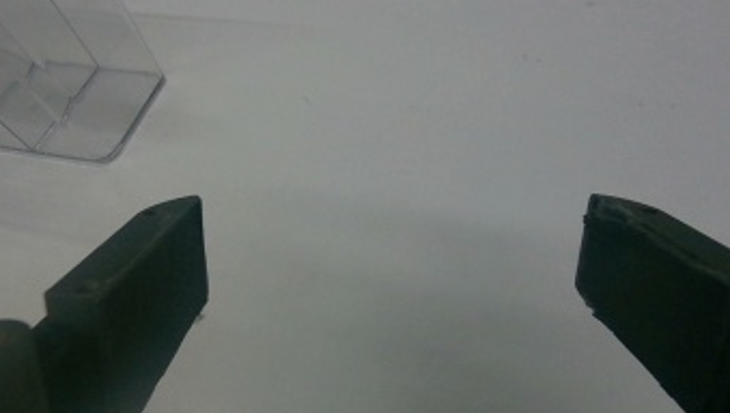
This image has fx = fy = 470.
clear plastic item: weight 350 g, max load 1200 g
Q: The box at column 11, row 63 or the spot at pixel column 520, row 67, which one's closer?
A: The box at column 11, row 63
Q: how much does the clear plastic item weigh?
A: 350 g
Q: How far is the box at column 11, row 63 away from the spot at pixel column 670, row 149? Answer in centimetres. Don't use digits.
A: Twenty-six centimetres
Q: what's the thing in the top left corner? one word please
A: container
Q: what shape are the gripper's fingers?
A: they're blocky, with flat faces and angled edges.
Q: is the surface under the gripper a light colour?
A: yes, it's a pale whitish grey.
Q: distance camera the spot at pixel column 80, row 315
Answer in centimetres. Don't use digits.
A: Six centimetres
